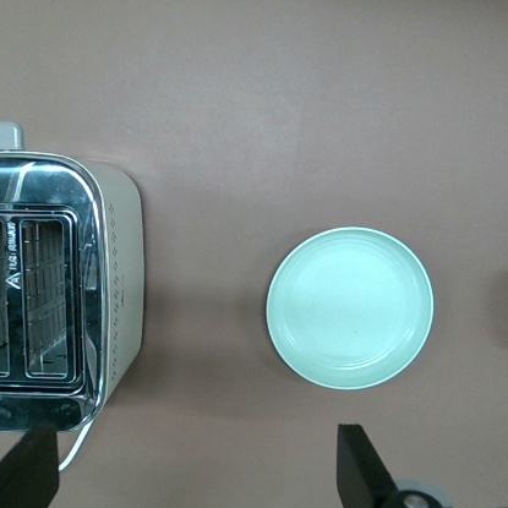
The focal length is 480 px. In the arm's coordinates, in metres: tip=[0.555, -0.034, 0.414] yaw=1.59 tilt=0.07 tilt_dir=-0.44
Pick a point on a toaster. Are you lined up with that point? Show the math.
Toaster: pixel (36, 231)
Going straight down, the gripper lands at: (231, 253)
Offset right in the picture ≈ -0.171 m
Offset up in the picture ≈ 0.046 m
Picture right, in the arm's axes = (cos(yaw), sin(yaw)) = (cos(1.59), sin(1.59)) = (-0.019, 1.000)
Picture up, in the arm's axes = (-sin(yaw), cos(yaw)) = (-1.000, -0.019)
Move = offset right × picture right + offset up × picture up = -0.171 × (-0.019, 1.000) + 0.046 × (-1.000, -0.019) = (-0.043, -0.172) m
New position = tip + move = (0.555, -0.034) + (-0.043, -0.172) = (0.512, -0.206) m
Length of the move = √((-0.043)² + (-0.172)²) = 0.177 m
Lined up (within 0.02 m)? 0.177 ≥ 0.02, so no
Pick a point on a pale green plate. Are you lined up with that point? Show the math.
Pale green plate: pixel (349, 304)
Going straight down, the gripper lands at: (231, 253)
Offset right in the picture ≈ 0.144 m
Offset up in the picture ≈ -0.064 m
Picture right, in the arm's axes = (cos(yaw), sin(yaw)) = (cos(1.59), sin(1.59)) = (-0.019, 1.000)
Picture up, in the arm's axes = (-sin(yaw), cos(yaw)) = (-1.000, -0.019)
Move = offset right × picture right + offset up × picture up = 0.144 × (-0.019, 1.000) + (-0.064) × (-1.000, -0.019) = (0.061, 0.145) m
New position = tip + move = (0.555, -0.034) + (0.061, 0.145) = (0.616, 0.111) m
Length of the move = √(0.061² + 0.145²) = 0.157 m
Lined up (within 0.02 m)? 0.157 ≥ 0.02, so no
